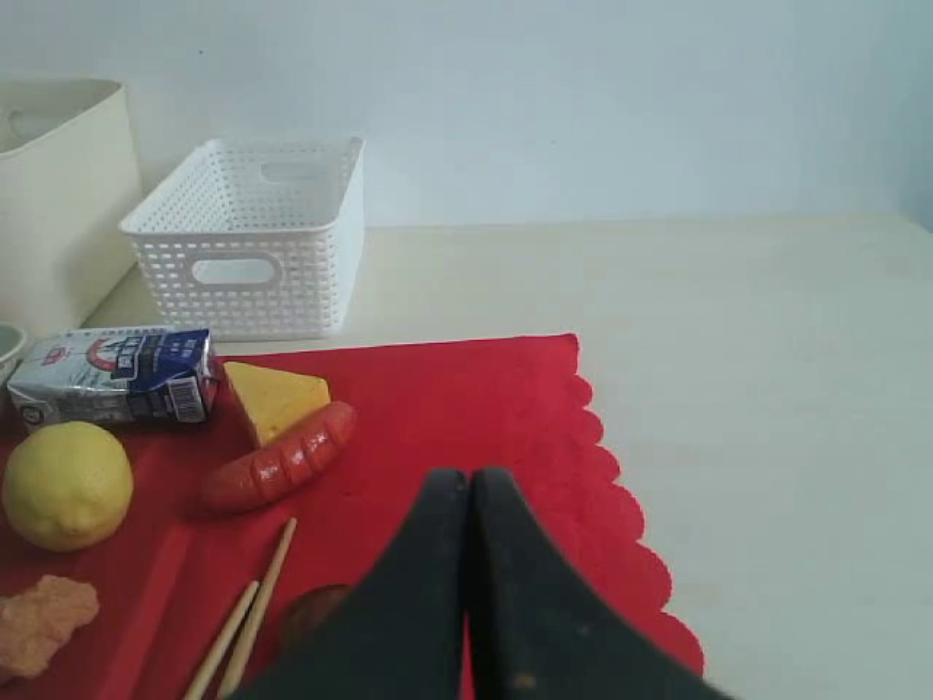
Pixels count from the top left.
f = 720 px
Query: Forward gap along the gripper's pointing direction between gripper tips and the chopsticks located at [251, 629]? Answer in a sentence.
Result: Along where the gripper points, the separation between its tips and the chopsticks located at [251, 629] is 145 millimetres.
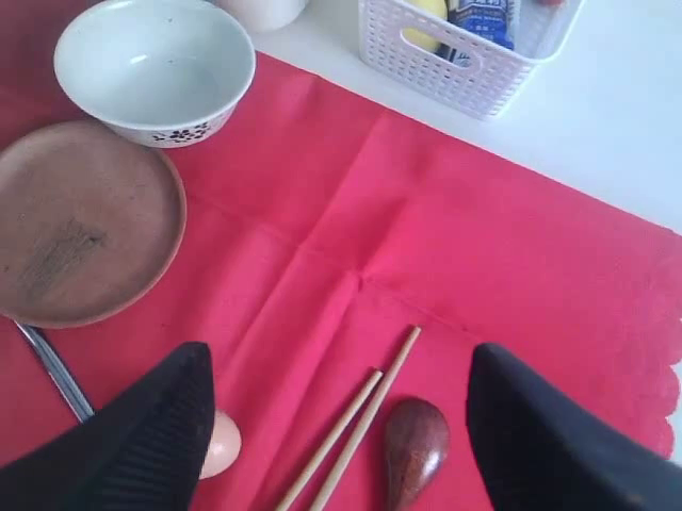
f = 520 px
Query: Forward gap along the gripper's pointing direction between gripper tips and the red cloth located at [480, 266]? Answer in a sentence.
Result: Along where the gripper points, the separation between its tips and the red cloth located at [480, 266] is 240 millimetres.
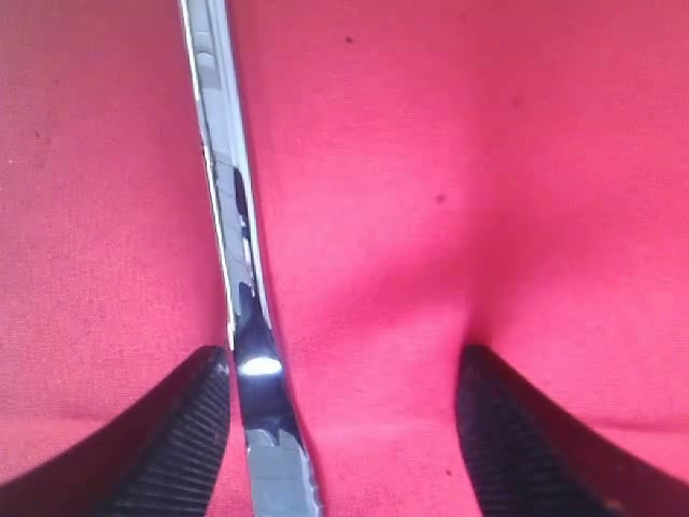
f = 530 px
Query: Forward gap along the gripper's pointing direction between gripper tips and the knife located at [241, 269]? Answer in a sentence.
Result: Along where the gripper points, the separation between its tips and the knife located at [241, 269] is 9 millimetres.
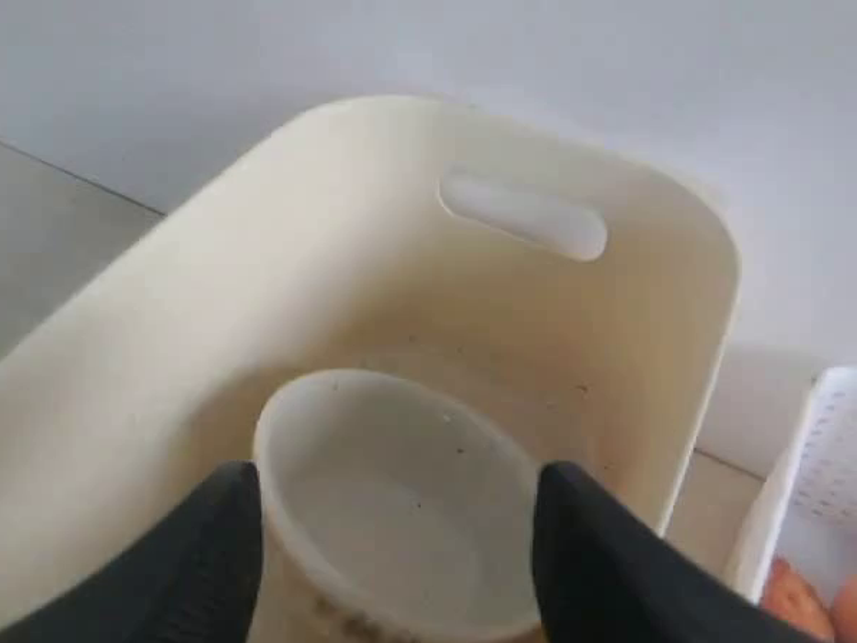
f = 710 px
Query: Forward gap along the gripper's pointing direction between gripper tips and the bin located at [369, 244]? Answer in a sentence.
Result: Along where the gripper points, the separation between its tips and the bin located at [369, 244] is 226 millimetres.
